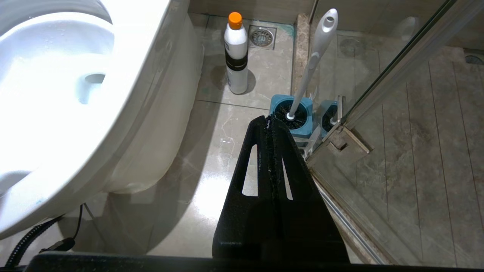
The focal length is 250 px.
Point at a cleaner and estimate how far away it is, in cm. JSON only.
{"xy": [236, 33], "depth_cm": 59.7}
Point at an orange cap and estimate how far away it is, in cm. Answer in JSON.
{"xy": [234, 17], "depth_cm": 57.7}
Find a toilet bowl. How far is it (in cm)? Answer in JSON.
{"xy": [101, 57], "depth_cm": 53.9}
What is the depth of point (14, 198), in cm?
28.9
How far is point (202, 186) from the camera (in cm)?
70.6
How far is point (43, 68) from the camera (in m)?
0.51
